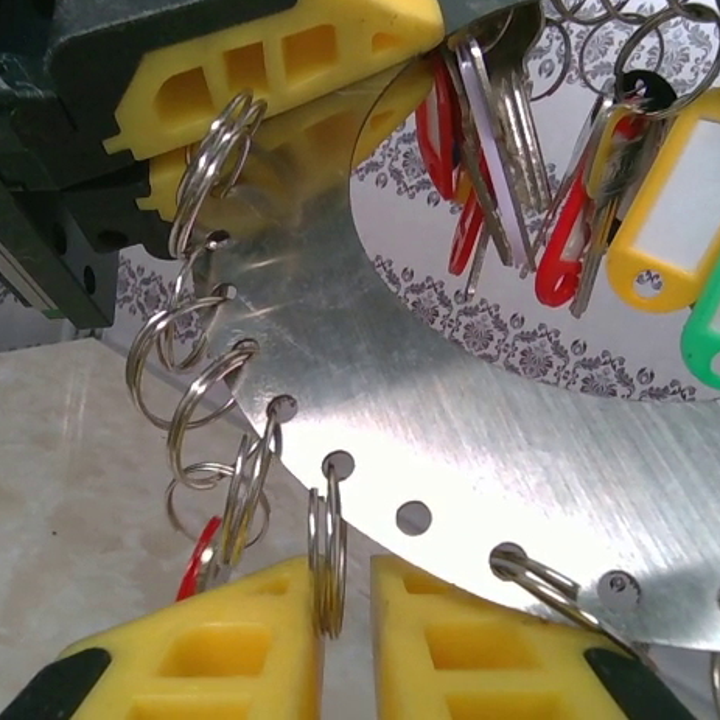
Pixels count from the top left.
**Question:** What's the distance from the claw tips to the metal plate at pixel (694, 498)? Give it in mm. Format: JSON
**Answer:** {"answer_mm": 49}

